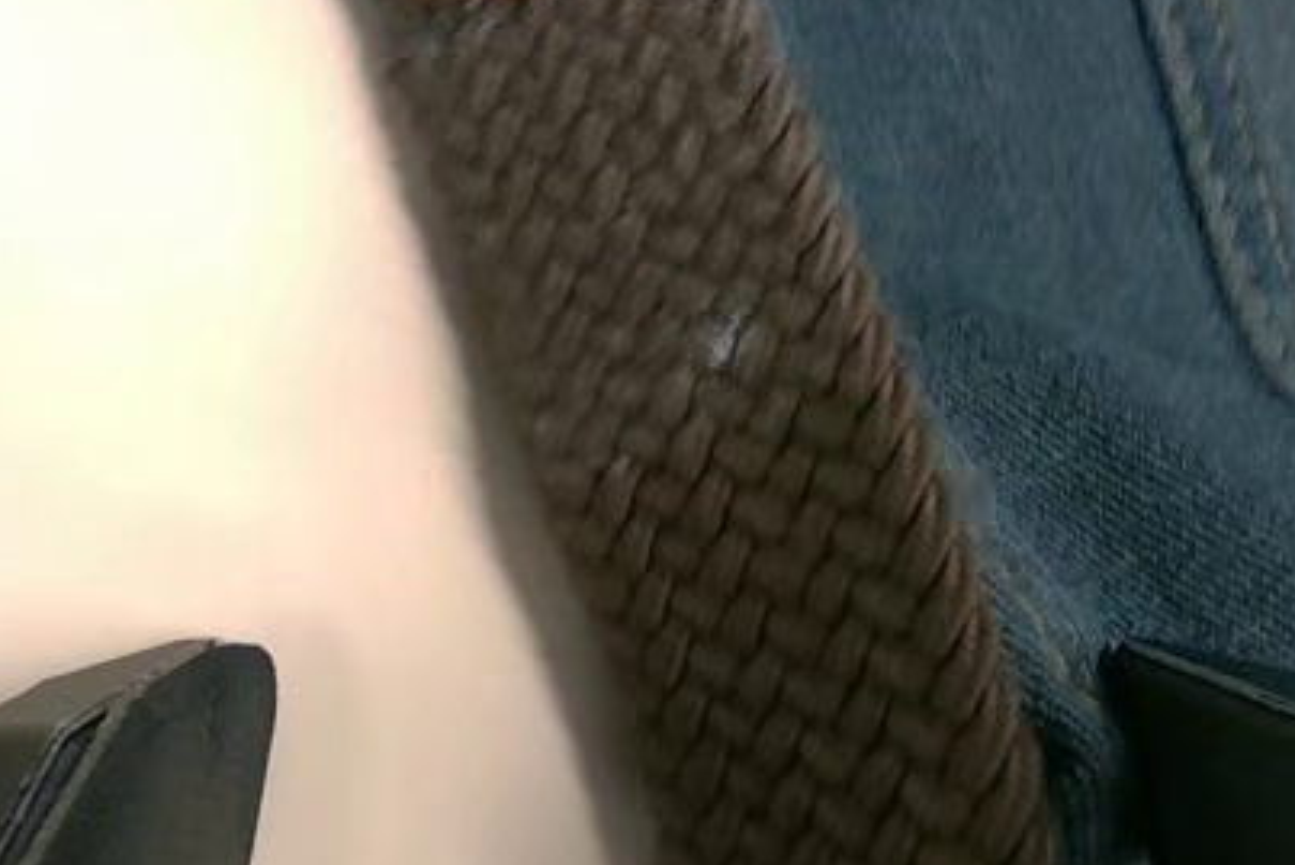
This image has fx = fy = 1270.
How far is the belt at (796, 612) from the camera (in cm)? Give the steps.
Actual size ~ 2.8 cm
Edge pixels: (614, 668), (974, 558)
Size in the image = sqrt((974 - 614)**2 + (668 - 558)**2) = 376 px
Depth = focal length * actual size / size in the image = 1270 * 2.8 / 376 = 9.5 cm
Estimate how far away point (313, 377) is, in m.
0.113
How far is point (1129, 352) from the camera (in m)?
0.124
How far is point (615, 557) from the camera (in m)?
0.098
